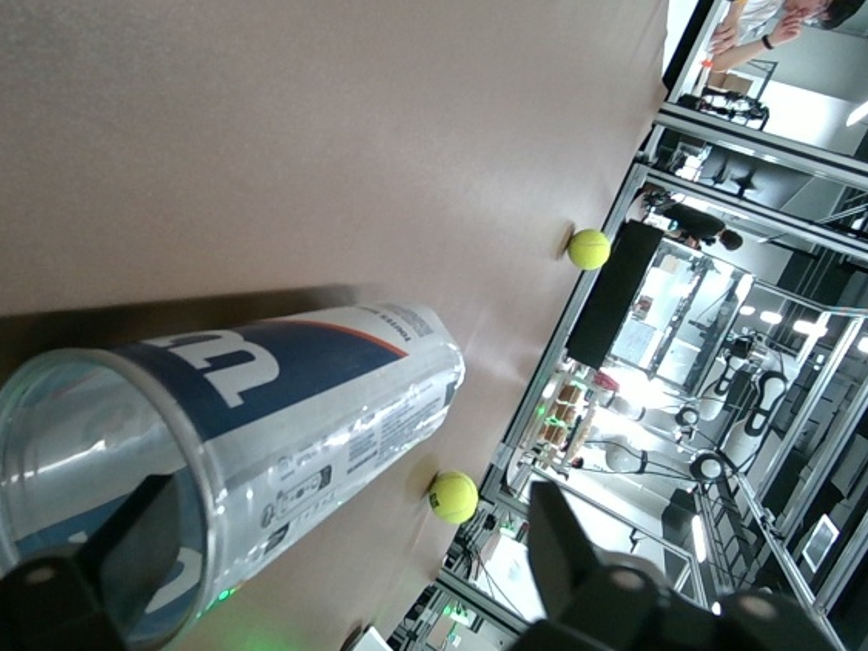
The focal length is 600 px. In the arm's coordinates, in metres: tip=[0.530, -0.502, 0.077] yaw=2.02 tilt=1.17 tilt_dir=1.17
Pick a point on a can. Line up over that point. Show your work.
Can: pixel (279, 415)
Spot straight below the gripper: (310, 485)
Error right in the image ≈ 0.006 m (measured in the arm's xy plane; from this camera angle, the point appears left of the landing spot)
Error up in the image ≈ 0.021 m
Image right, in the arm's axes = (cos(yaw), sin(yaw)) = (cos(2.02), sin(2.02)) = (-0.434, 0.901)
Image up, in the arm's axes = (-sin(yaw), cos(yaw)) = (-0.901, -0.434)
Move = error right × image right + error up × image up = 0.006 × (-0.434, 0.901) + 0.021 × (-0.901, -0.434) = (-0.022, -0.004) m
Goal = tip + move = (0.530, -0.502) + (-0.022, -0.004) = (0.508, -0.506) m
Length of the move = √((-0.022)² + (-0.004)²) = 0.022 m
Lined up before the move (within 0.02 m)? 0.022 ≥ 0.02, so no
